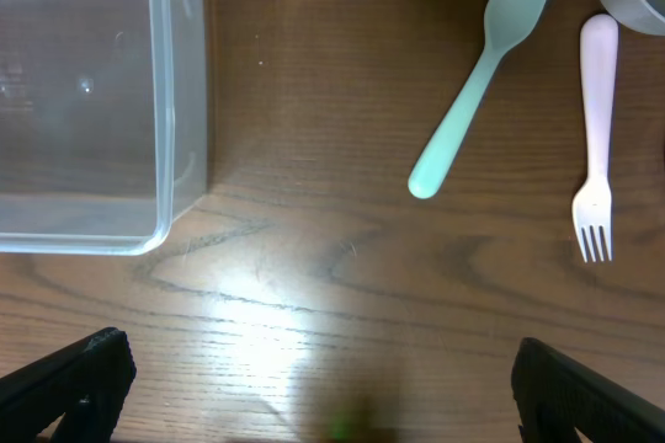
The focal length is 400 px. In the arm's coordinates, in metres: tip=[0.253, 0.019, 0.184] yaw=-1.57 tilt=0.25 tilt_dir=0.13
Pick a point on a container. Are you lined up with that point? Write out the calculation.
Container: at (67, 100)
Spot straight below the gripper: (327, 220)
Error right in the picture ≈ -0.185 m
Error up in the picture ≈ 0.085 m
Picture right, in the arm's axes = (cos(yaw), sin(yaw)) = (cos(-1.57), sin(-1.57)) = (0.001, -1.000)
Picture up, in the arm's axes = (-sin(yaw), cos(yaw)) = (1.000, 0.001)
Move = error right * picture right + error up * picture up = -0.185 * (0.001, -1.000) + 0.085 * (1.000, 0.001) = (0.085, 0.185) m
Goal = tip + move = (0.253, 0.019) + (0.085, 0.185) = (0.338, 0.204) m
Distance to move = sqrt(0.085^2 + 0.185^2) = 0.204 m
Lined up (within 0.02 m)? 0.204 >= 0.02, so no
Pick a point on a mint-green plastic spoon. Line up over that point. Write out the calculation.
Mint-green plastic spoon: at (519, 20)
Spot straight below the gripper: (327, 220)
Error right in the picture ≈ 0.119 m
Error up in the picture ≈ 0.132 m
Picture right, in the arm's axes = (cos(yaw), sin(yaw)) = (cos(-1.57), sin(-1.57)) = (0.001, -1.000)
Picture up, in the arm's axes = (-sin(yaw), cos(yaw)) = (1.000, 0.001)
Move = error right * picture right + error up * picture up = 0.119 * (0.001, -1.000) + 0.132 * (1.000, 0.001) = (0.132, -0.119) m
Goal = tip + move = (0.253, 0.019) + (0.132, -0.119) = (0.385, -0.100) m
Distance to move = sqrt(0.132^2 + (-0.119)^2) = 0.178 m
Lined up already (within 0.02 m)? 0.178 >= 0.02, so no
